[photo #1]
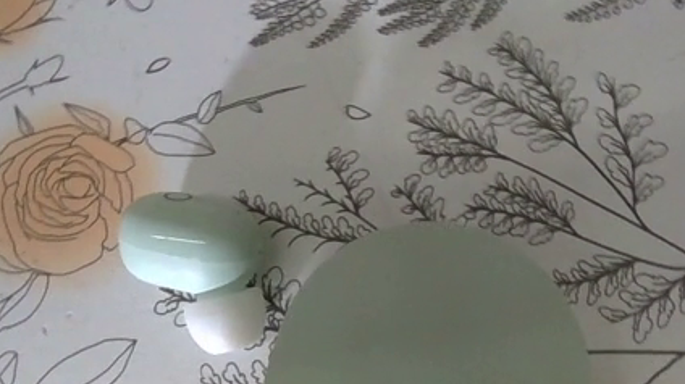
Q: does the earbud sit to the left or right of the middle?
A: Left
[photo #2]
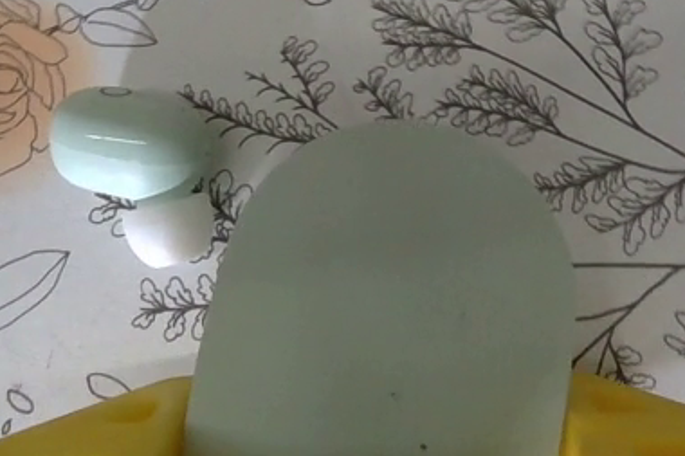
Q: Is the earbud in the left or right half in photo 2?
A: Left
